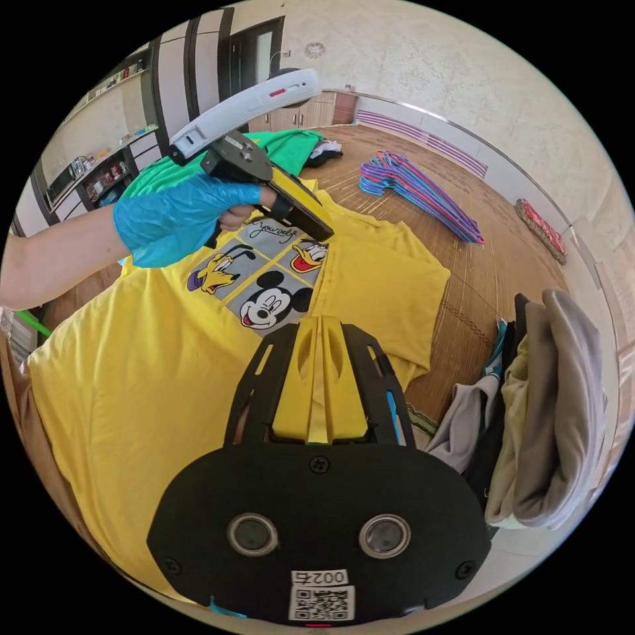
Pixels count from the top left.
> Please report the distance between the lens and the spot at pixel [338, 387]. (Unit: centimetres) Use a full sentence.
The depth of the spot at pixel [338, 387] is 7.4 cm.
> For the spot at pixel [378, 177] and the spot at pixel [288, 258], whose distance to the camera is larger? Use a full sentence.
Of the spot at pixel [378, 177] and the spot at pixel [288, 258], the more remote from the camera is the spot at pixel [378, 177].
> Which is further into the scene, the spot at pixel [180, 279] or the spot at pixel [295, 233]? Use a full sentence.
Between the spot at pixel [180, 279] and the spot at pixel [295, 233], the greater distance from the camera belongs to the spot at pixel [295, 233].
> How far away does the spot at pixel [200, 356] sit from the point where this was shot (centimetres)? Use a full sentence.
From the lens, the spot at pixel [200, 356] is about 19.0 cm away.
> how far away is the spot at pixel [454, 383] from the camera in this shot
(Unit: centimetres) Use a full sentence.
The distance from the camera to the spot at pixel [454, 383] is 20.7 cm.
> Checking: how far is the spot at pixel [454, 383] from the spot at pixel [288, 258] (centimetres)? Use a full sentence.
The segment joining the spot at pixel [454, 383] and the spot at pixel [288, 258] has a length of 29.2 cm.
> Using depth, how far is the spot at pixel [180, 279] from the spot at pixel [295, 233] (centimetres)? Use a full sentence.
The spot at pixel [180, 279] and the spot at pixel [295, 233] sit about 18.7 cm from each other.
